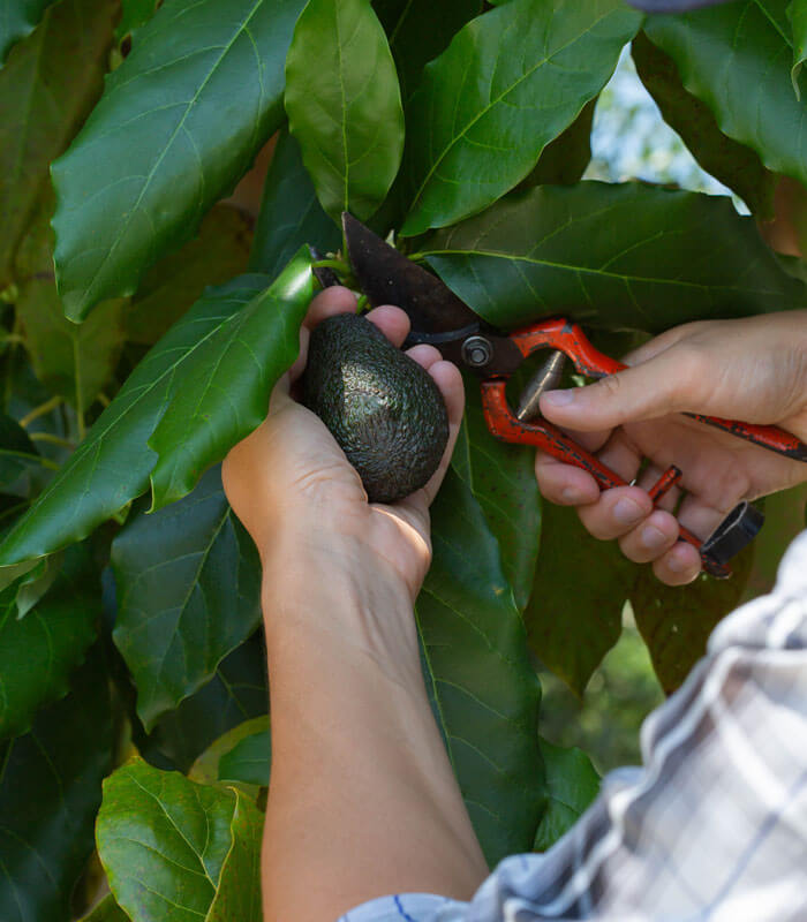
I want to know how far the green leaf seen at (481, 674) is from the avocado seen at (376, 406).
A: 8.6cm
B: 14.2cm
B: 14.2cm
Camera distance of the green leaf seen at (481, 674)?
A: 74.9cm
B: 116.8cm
A: 74.9cm
